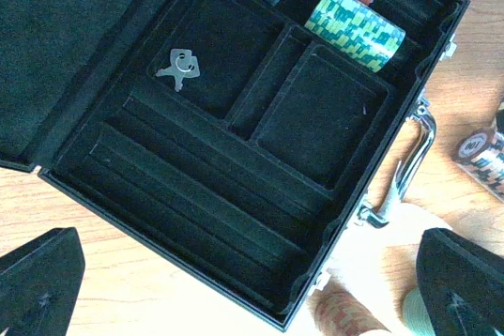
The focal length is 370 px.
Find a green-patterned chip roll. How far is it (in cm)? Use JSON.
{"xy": [341, 20], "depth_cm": 26.9}
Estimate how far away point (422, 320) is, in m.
0.27
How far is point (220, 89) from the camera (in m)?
0.29
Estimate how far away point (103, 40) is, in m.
0.25
